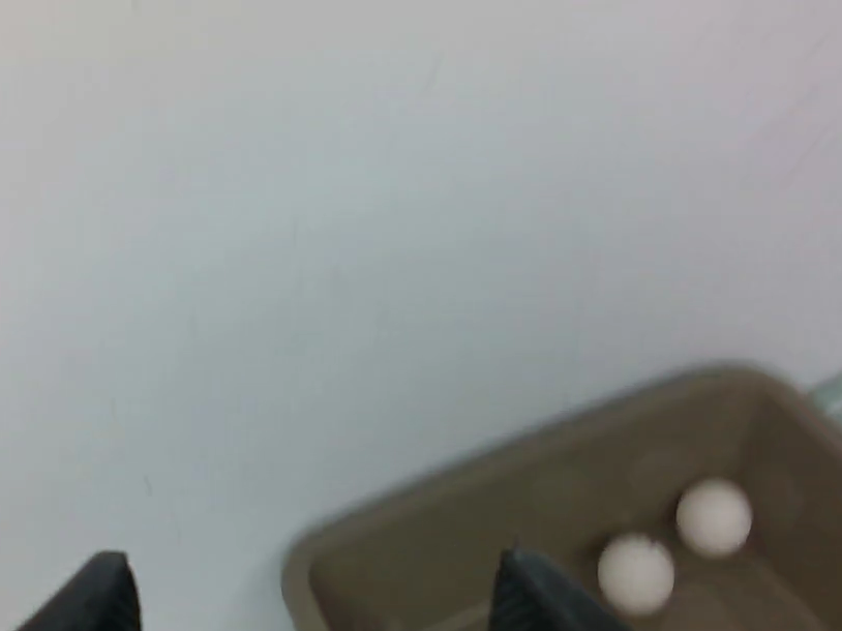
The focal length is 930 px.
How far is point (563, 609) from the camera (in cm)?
9.8
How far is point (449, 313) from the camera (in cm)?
43.3
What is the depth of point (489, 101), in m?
0.370
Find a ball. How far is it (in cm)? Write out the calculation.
Pixel: (637, 575)
Endpoints: (636, 534), (636, 616)
Size in pixels = 616 − 534 = 82 px
Actual size ≈ 4.9 cm
Distance from the camera = focal length × actual size ÷ size in pixels = 930 × 4.9 ÷ 82 = 55.6 cm
